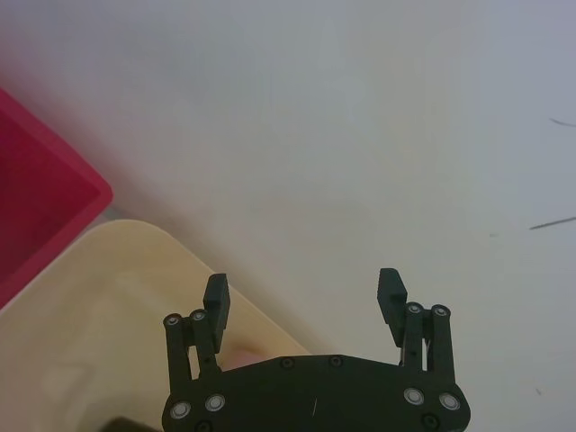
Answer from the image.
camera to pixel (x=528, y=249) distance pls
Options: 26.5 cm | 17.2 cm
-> 26.5 cm
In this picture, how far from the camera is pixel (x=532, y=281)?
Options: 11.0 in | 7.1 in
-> 11.0 in
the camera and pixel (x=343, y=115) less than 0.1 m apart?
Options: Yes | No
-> No
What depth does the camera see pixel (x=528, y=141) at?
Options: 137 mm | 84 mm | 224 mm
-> 224 mm
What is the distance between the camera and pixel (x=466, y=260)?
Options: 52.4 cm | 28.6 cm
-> 28.6 cm
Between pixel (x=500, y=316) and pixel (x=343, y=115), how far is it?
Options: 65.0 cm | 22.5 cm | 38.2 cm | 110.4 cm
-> 22.5 cm
